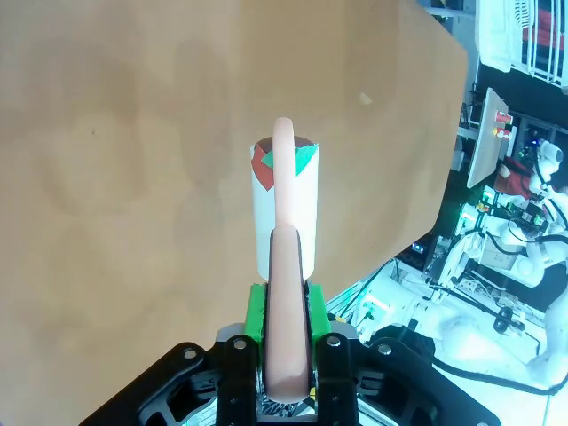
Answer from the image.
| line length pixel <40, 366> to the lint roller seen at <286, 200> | 29.4 cm |
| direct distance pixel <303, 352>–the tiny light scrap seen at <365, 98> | 42.7 cm |
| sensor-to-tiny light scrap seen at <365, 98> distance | 45.9 cm |
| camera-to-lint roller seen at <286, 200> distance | 17.6 cm |
